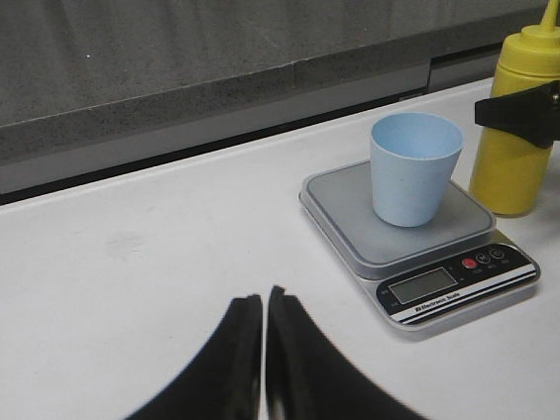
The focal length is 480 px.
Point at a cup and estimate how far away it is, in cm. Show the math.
Position in the image: (415, 146)
Edges: (416, 112), (416, 226)
Size in the image = 226 - 112 = 114 px
Real size ~ 10.1 cm
Depth = focal length * real size / size in the image = 480 * 10.1 / 114 = 42.5 cm
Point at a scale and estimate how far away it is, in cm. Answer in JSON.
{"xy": [444, 272], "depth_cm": 42.3}
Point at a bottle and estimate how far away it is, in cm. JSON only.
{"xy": [539, 54], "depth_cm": 40.4}
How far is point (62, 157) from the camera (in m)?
0.573
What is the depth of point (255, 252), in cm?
48.7
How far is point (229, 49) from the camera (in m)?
0.644
